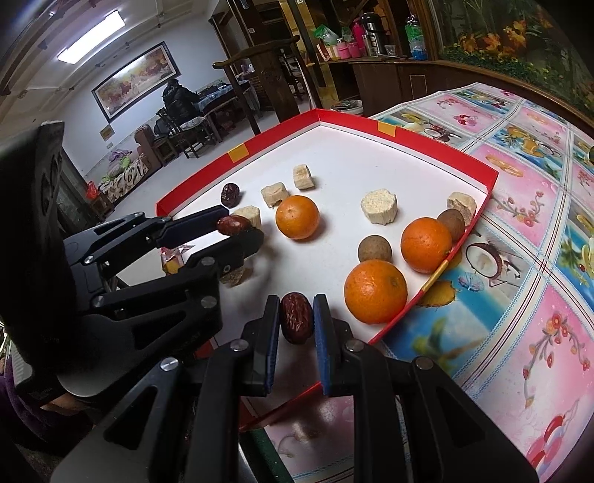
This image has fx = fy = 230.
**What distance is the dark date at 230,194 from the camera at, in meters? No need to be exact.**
~0.22 m.

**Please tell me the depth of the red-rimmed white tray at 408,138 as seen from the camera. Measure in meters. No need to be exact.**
~0.20 m.

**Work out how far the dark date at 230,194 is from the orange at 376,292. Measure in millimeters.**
~170 mm.

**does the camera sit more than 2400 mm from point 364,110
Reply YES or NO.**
NO.

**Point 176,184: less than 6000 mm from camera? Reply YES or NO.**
YES.

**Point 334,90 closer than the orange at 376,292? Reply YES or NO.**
NO.

